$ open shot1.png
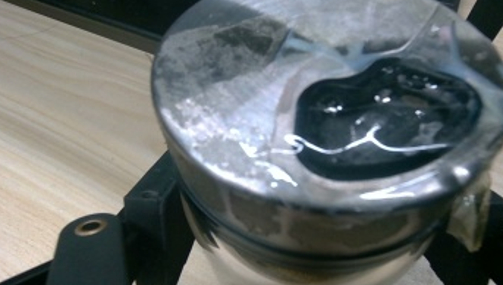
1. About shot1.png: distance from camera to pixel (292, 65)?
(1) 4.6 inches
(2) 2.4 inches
(2) 2.4 inches
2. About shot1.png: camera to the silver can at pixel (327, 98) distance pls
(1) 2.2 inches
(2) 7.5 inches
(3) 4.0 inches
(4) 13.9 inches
(1) 2.2 inches
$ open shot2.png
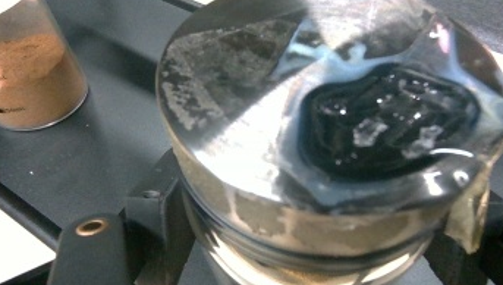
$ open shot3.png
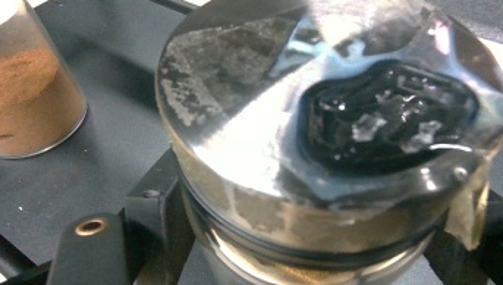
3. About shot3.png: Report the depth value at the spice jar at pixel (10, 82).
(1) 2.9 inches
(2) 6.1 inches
(2) 6.1 inches
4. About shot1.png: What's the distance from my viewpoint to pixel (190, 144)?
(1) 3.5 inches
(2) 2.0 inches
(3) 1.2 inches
(2) 2.0 inches
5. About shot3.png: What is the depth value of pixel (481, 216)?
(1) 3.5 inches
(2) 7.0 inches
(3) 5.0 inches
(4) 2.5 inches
(4) 2.5 inches
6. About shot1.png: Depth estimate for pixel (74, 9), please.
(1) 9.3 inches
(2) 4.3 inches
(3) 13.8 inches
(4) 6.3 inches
(1) 9.3 inches
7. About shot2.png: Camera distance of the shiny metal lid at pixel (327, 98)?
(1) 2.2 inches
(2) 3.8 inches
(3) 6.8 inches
(1) 2.2 inches
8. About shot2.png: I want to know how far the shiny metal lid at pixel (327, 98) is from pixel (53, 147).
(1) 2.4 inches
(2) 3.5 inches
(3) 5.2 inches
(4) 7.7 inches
(4) 7.7 inches
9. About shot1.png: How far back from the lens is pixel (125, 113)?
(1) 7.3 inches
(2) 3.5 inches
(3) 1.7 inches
(1) 7.3 inches
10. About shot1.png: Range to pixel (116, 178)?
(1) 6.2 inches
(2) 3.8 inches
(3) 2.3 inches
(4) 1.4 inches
(1) 6.2 inches
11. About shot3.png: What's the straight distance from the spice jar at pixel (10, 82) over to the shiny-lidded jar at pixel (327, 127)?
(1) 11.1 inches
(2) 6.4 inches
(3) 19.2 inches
(2) 6.4 inches
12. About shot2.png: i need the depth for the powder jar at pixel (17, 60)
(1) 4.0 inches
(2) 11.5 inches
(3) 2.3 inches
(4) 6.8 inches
(4) 6.8 inches
